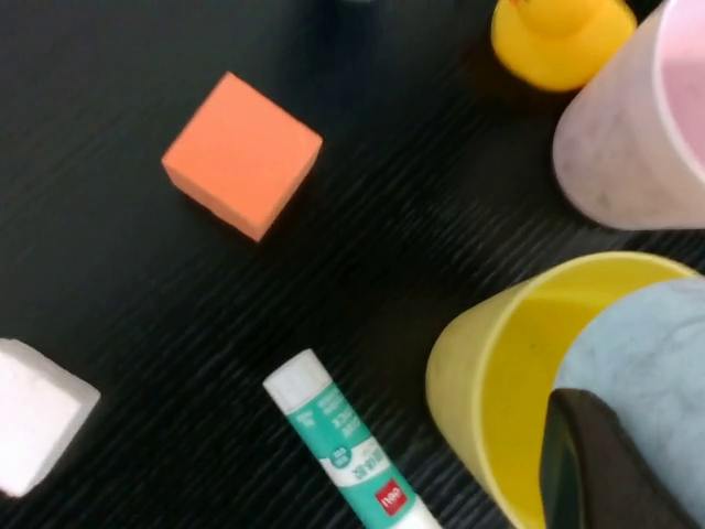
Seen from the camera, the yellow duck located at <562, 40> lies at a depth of 10.3 inches.
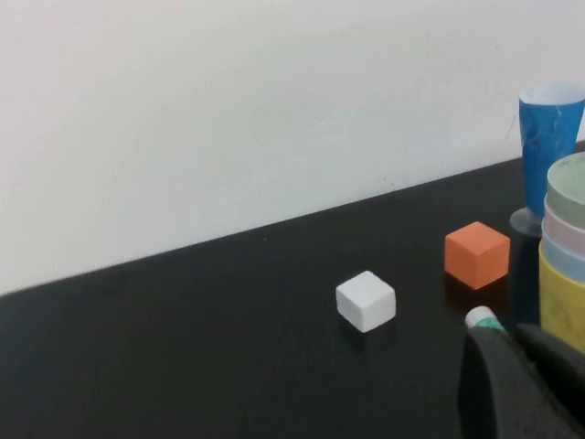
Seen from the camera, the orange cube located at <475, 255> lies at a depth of 18.3 inches.
